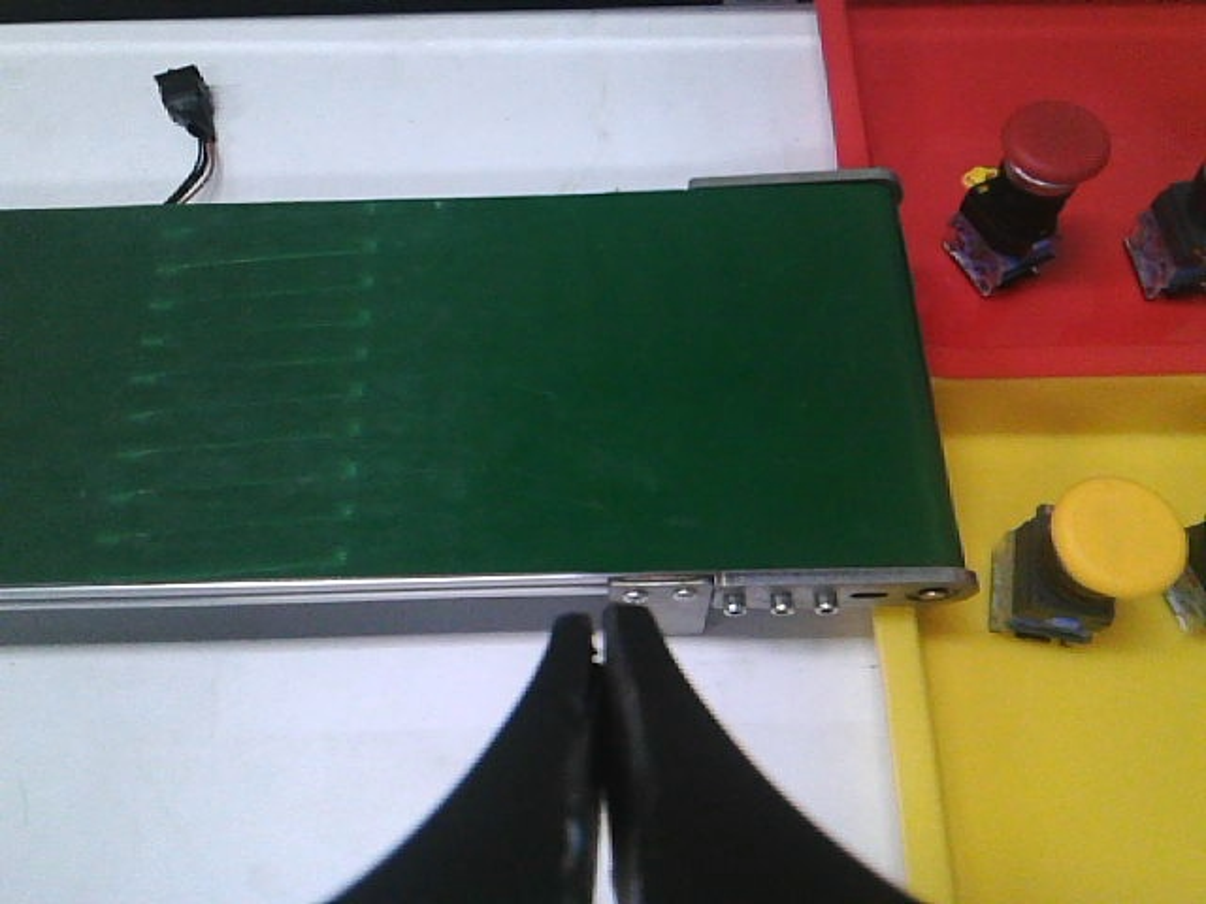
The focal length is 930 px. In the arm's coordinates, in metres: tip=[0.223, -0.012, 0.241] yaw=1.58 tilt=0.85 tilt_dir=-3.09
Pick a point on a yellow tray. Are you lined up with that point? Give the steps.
Yellow tray: at (1052, 761)
Going straight down, the gripper lands at: (656, 836)
Error right in the image ≈ 0.137 m
Error up in the image ≈ 0.022 m
Image right, in the arm's axes = (cos(yaw), sin(yaw)) = (cos(1.58), sin(1.58)) = (-0.009, 1.000)
Image up, in the arm's axes = (-sin(yaw), cos(yaw)) = (-1.000, -0.009)
Move = error right × image right + error up × image up = 0.137 × (-0.009, 1.000) + 0.022 × (-1.000, -0.009) = (-0.023, 0.137) m
Target = tip + move = (0.223, -0.012) + (-0.023, 0.137) = (0.200, 0.125) m
Length of the move = √((-0.023)² + 0.137²) = 0.139 m
Lined up (within 0.02 m)? 0.139 ≥ 0.02, so no
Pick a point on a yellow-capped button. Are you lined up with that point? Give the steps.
Yellow-capped button: at (1120, 541)
Going straight down, the gripper lands at: (656, 836)
Error right in the image ≈ 0.142 m
Error up in the image ≈ 0.073 m
Image right, in the arm's axes = (cos(yaw), sin(yaw)) = (cos(1.58), sin(1.58)) = (-0.009, 1.000)
Image up, in the arm's axes = (-sin(yaw), cos(yaw)) = (-1.000, -0.009)
Move = error right × image right + error up × image up = 0.142 × (-0.009, 1.000) + 0.073 × (-1.000, -0.009) = (-0.074, 0.141) m
Target = tip + move = (0.223, -0.012) + (-0.074, 0.141) = (0.149, 0.129) m
Length of the move = √((-0.074)² + 0.141²) = 0.159 m
Lined up (within 0.02 m)? 0.159 ≥ 0.02, so no
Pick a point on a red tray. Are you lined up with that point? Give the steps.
Red tray: at (928, 76)
Going straight down, the gripper lands at: (656, 836)
Error right in the image ≈ 0.148 m
Error up in the image ≈ 0.341 m
Image right, in the arm's axes = (cos(yaw), sin(yaw)) = (cos(1.58), sin(1.58)) = (-0.009, 1.000)
Image up, in the arm's axes = (-sin(yaw), cos(yaw)) = (-1.000, -0.009)
Move = error right × image right + error up × image up = 0.148 × (-0.009, 1.000) + 0.341 × (-1.000, -0.009) = (-0.342, 0.145) m
Target = tip + move = (0.223, -0.012) + (-0.342, 0.145) = (-0.119, 0.133) m
Length of the move = √((-0.342)² + 0.145²) = 0.371 m
Lined up (within 0.02 m)? 0.371 ≥ 0.02, so no
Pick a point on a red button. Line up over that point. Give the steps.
Red button: at (1058, 142)
Going straight down, the gripper lands at: (656, 836)
Error right in the image ≈ 0.157 m
Error up in the image ≈ 0.225 m
Image right, in the arm's axes = (cos(yaw), sin(yaw)) = (cos(1.58), sin(1.58)) = (-0.009, 1.000)
Image up, in the arm's axes = (-sin(yaw), cos(yaw)) = (-1.000, -0.009)
Move = error right × image right + error up × image up = 0.157 × (-0.009, 1.000) + 0.225 × (-1.000, -0.009) = (-0.226, 0.155) m
Target = tip + move = (0.223, -0.012) + (-0.226, 0.155) = (-0.003, 0.143) m
Length of the move = √((-0.226)² + 0.155²) = 0.274 m
Already lined up (within 0.02 m)? 0.274 ≥ 0.02, so no
